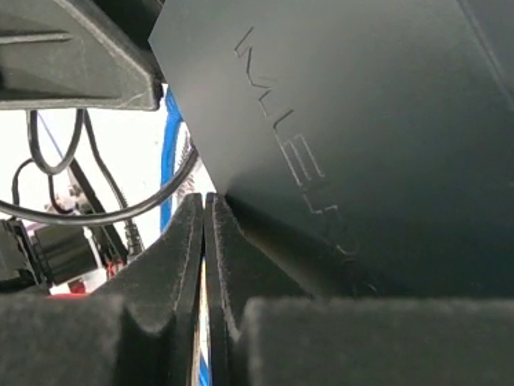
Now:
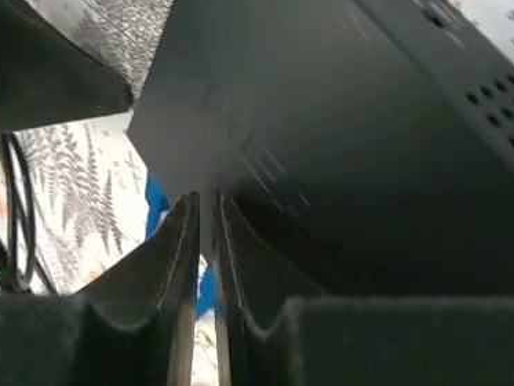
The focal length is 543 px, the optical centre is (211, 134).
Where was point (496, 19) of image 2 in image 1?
out of view
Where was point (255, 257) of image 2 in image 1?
on the gripper
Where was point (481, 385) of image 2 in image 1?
on the gripper
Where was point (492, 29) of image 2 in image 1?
out of view
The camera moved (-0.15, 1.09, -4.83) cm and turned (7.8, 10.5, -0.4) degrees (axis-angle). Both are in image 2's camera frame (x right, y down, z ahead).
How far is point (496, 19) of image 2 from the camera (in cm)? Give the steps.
In image 1: out of view, so can't triangulate
Estimated depth ~ 10.5 cm
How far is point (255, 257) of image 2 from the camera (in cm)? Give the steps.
In image 1: it moves with the camera, so can't triangulate
Estimated depth ~ 9.9 cm
